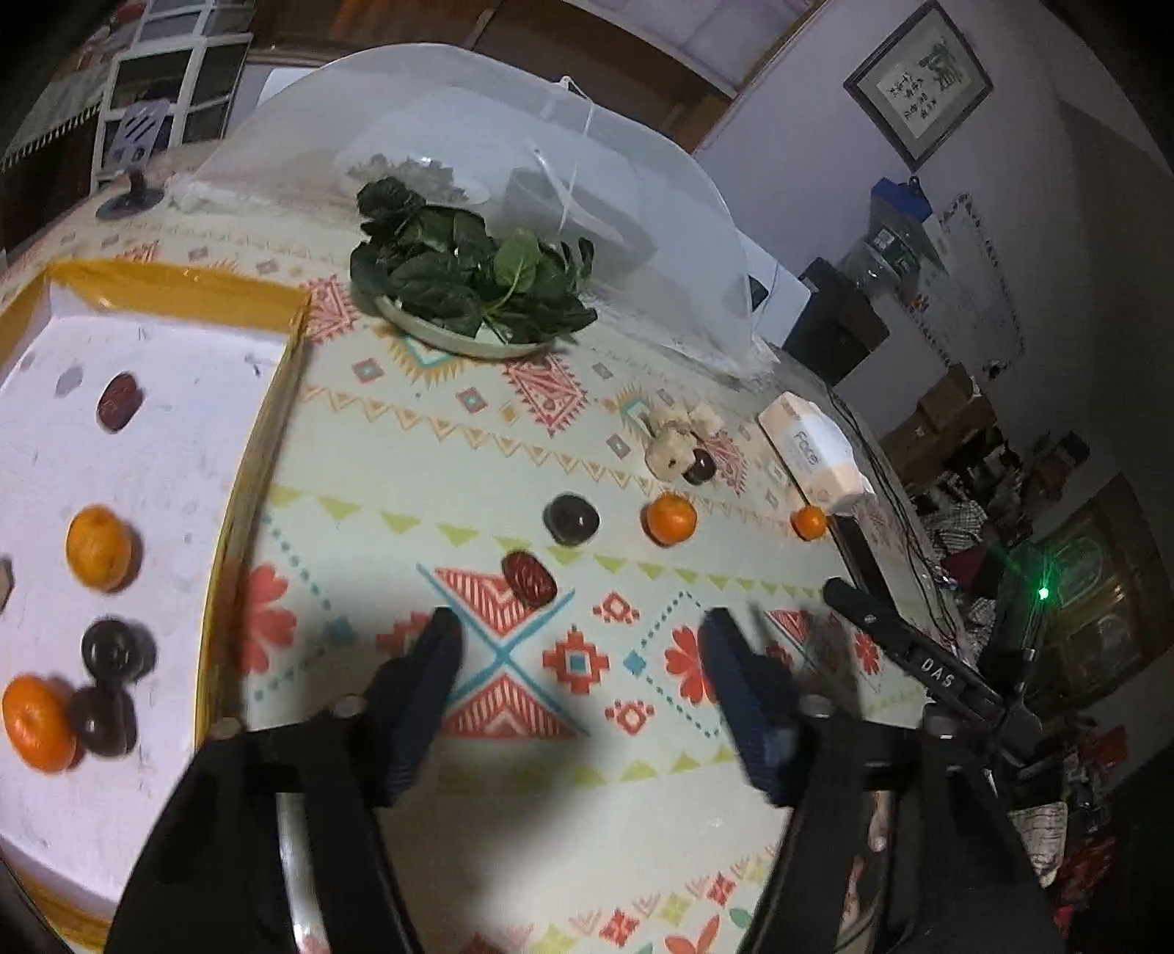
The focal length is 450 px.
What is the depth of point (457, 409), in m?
0.268
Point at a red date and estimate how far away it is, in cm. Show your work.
Pixel: (527, 578)
Opposite edges: (506, 555), (549, 603)
Apparent span = sqrt((549 - 506)**2 + (603 - 555)**2) = 64 px
Real span ~ 3.0 cm
Distance = focal length * real span / apparent span = 450 * 3.0 / 64 = 21.1 cm
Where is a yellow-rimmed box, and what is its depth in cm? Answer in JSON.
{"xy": [250, 470], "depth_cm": 14.5}
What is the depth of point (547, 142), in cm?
39.7
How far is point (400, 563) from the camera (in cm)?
19.5
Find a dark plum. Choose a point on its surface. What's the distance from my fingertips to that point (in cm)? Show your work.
Where the fingertips would meet: at (581, 615), depth ~ 13.1 cm
Dark plum: at (571, 518), depth ~ 23.9 cm
Forward = object depth - fingertip depth = 23.9 - 13.1 = 10.8 cm
Right of the fingertips ~ -0.6 cm
Down from the fingertips ~ -2.4 cm
Total distance = sqrt(forward**2 + right**2 + down**2) = sqrt(10.8**2 + (-0.6)**2 + (-2.4)**2) = 11.1 cm
